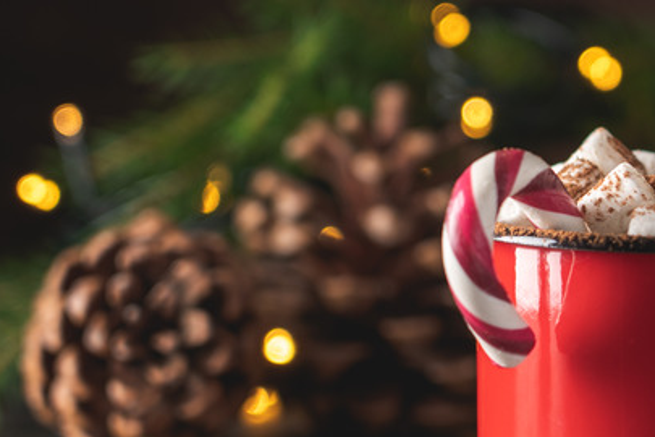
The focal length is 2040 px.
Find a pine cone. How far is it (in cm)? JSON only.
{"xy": [361, 272], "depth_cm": 61.6}
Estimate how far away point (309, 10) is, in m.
0.651
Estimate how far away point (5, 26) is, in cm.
69.3
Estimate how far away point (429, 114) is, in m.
0.657
